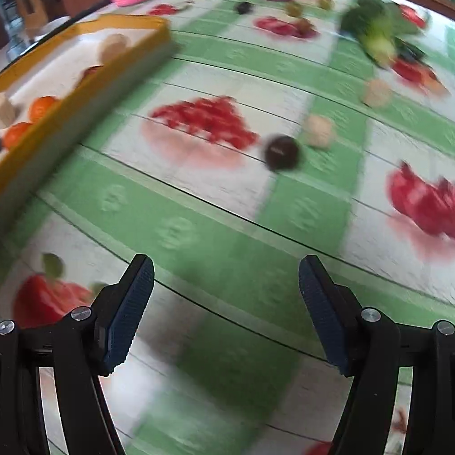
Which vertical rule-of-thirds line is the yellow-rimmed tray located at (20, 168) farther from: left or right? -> right
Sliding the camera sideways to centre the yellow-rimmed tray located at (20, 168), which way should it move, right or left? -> left
